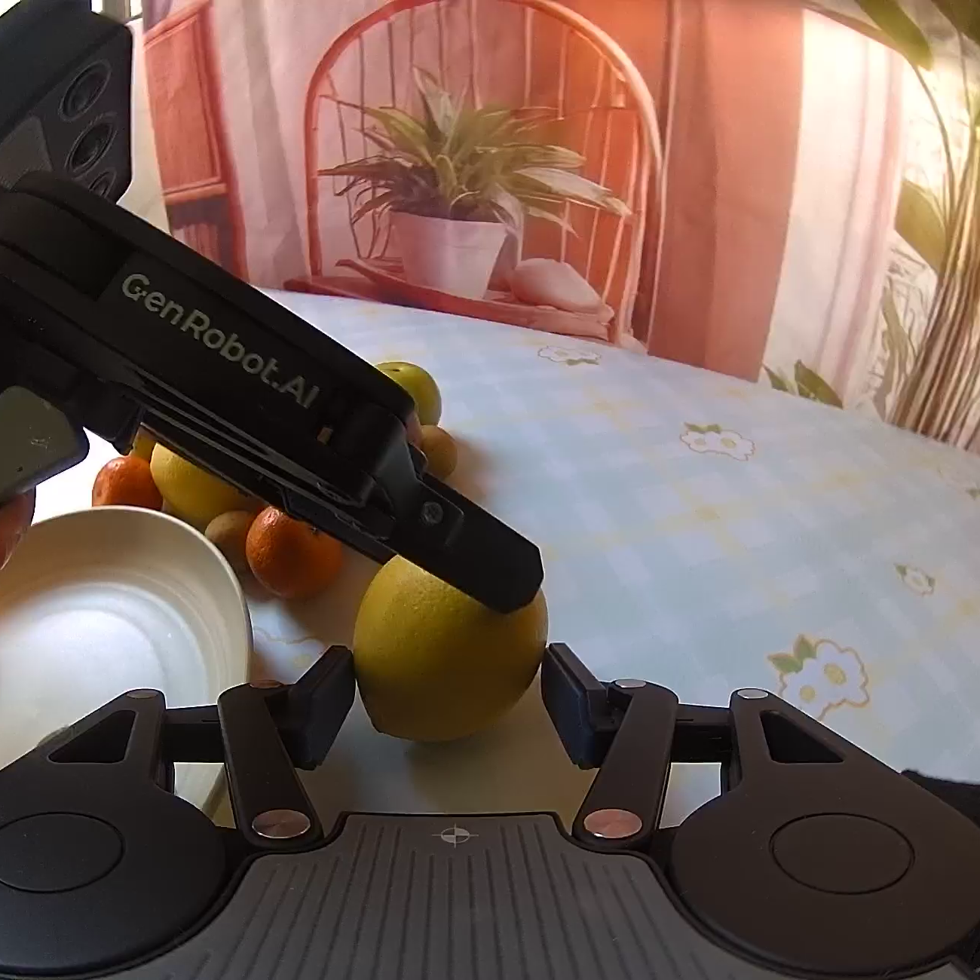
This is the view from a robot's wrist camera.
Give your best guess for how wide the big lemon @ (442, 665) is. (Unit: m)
0.044

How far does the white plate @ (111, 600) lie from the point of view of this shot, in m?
0.210

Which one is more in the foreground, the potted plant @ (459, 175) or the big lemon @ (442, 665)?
big lemon

